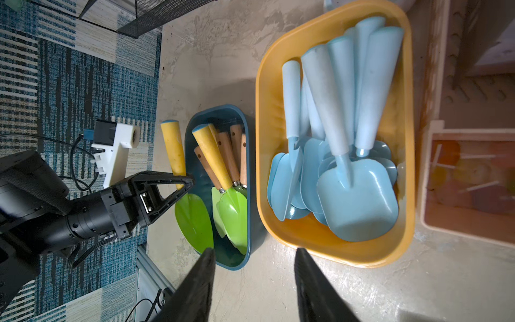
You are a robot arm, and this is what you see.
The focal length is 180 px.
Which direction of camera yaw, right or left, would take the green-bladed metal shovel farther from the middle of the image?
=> right
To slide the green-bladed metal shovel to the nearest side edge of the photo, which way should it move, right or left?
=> left
